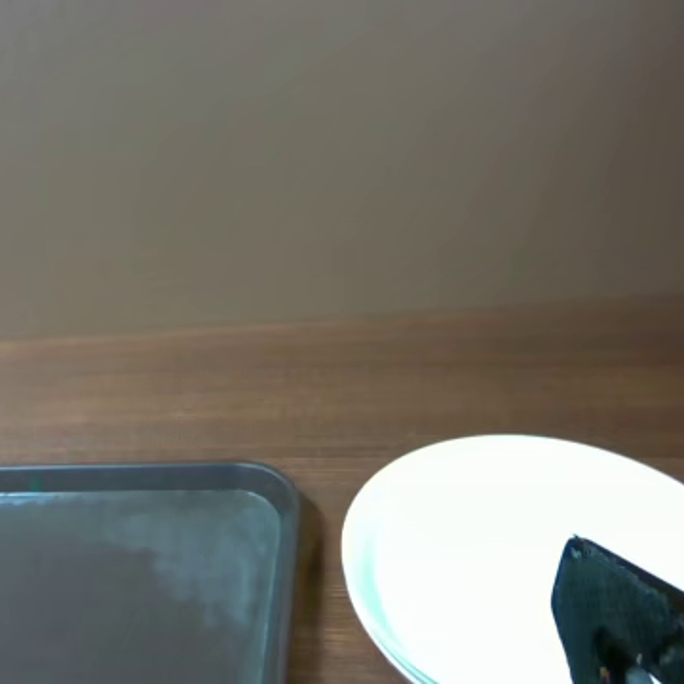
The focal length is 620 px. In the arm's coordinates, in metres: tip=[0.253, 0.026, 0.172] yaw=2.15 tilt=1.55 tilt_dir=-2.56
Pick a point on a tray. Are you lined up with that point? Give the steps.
Tray: pixel (132, 559)
Where the gripper would land, going straight down: below the picture
Offset right in the picture ≈ -0.097 m
Offset up in the picture ≈ 0.192 m
Picture right, in the arm's axes = (cos(yaw), sin(yaw)) = (cos(2.15), sin(2.15)) = (-0.547, 0.837)
Picture up, in the arm's axes = (-sin(yaw), cos(yaw)) = (-0.837, -0.547)
Move = offset right × picture right + offset up × picture up = -0.097 × (-0.547, 0.837) + 0.192 × (-0.837, -0.547) = (-0.108, -0.186) m
New position = tip + move = (0.253, 0.026) + (-0.108, -0.186) = (0.145, -0.160) m
Length of the move = √((-0.108)² + (-0.186)²) = 0.215 m
Lined up (within 0.02 m)? 0.215 ≥ 0.02, so no
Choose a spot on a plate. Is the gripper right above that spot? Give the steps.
Plate: pixel (464, 519)
Where the gripper would land, going straight down: below the picture
Offset right in the picture ≈ 0.091 m
Offset up in the picture ≈ 0.190 m
Picture right, in the arm's axes = (cos(yaw), sin(yaw)) = (cos(2.15), sin(2.15)) = (-0.547, 0.837)
Picture up, in the arm's axes = (-sin(yaw), cos(yaw)) = (-0.837, -0.547)
Move = offset right × picture right + offset up × picture up = 0.091 × (-0.547, 0.837) + 0.190 × (-0.837, -0.547) = (-0.209, -0.028) m
New position = tip + move = (0.253, 0.026) + (-0.209, -0.028) = (0.044, -0.002) m
Length of the move = √((-0.209)² + (-0.028)²) = 0.211 m
Lined up (within 0.02 m)? 0.211 ≥ 0.02, so no
